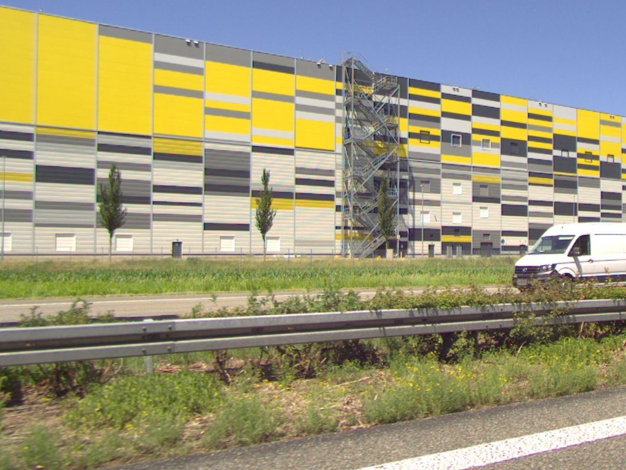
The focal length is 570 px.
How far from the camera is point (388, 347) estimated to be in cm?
670

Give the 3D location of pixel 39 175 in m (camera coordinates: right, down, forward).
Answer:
(-31.76, -6.76, 71.72)

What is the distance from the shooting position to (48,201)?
2835 inches

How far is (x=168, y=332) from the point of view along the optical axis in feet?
18.5

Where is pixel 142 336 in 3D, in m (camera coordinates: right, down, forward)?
(-1.56, 0.90, 5.52)

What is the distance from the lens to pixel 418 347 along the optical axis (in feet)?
23.9

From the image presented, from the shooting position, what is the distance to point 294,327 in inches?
237

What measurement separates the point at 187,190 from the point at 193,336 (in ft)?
243

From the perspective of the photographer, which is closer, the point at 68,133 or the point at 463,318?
the point at 463,318

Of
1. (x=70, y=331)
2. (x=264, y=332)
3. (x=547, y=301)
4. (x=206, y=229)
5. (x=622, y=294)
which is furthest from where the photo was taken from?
(x=206, y=229)

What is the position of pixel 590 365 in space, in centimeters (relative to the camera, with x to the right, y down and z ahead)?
(297, 135, 574)

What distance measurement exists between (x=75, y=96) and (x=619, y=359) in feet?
251

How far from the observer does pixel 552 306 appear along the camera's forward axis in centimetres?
722

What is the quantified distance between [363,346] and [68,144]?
7332 centimetres

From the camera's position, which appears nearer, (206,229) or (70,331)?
(70,331)

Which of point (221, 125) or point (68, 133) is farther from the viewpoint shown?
point (221, 125)

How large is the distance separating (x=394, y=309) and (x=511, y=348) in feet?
5.92

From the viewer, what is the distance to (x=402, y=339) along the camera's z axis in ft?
23.1

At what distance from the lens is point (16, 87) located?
233ft

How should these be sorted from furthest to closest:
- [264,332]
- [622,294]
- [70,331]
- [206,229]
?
[206,229] → [622,294] → [264,332] → [70,331]

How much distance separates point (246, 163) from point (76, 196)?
69.7 ft

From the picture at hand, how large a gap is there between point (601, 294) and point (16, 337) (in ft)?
23.2

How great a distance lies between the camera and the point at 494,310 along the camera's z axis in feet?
23.3
